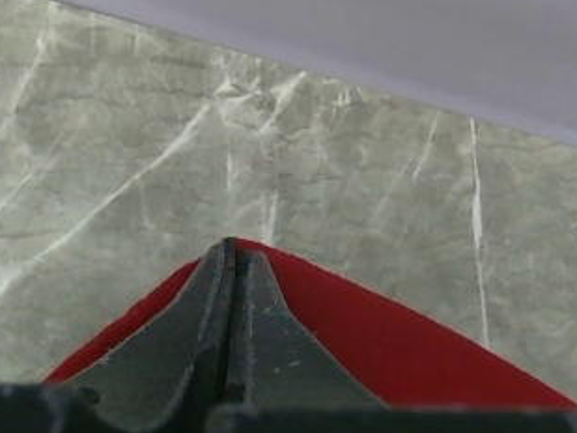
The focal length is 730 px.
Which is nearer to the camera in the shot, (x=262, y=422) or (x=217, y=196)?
(x=262, y=422)

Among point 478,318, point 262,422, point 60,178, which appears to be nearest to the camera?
point 262,422

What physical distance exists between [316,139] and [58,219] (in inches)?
4.40

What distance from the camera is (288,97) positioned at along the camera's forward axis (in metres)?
0.31

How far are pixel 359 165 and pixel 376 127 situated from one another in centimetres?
2.0

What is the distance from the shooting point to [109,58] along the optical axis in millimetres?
288

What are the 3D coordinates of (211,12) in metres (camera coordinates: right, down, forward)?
(-0.031, -0.084, 0.295)

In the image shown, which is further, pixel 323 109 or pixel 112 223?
pixel 323 109

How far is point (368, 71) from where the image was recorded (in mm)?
323

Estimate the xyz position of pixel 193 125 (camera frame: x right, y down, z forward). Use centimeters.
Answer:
(-3.9, -3.7, 29.5)

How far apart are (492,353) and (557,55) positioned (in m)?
0.12

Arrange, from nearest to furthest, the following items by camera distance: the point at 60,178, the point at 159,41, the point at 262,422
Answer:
the point at 262,422, the point at 60,178, the point at 159,41

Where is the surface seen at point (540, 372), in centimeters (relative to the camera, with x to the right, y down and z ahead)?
(11.2, 6.9, 33.0)

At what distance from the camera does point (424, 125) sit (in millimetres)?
333

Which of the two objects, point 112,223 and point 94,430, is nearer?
point 94,430

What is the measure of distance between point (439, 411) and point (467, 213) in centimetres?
30.7

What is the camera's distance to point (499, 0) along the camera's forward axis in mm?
263

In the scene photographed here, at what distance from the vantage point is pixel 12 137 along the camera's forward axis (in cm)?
27.0

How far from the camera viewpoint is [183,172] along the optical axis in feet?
0.95

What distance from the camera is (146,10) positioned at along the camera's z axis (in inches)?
11.64

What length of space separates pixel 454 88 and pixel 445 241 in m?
0.07

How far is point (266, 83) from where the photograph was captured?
1.017 ft

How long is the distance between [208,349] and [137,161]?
20.2cm
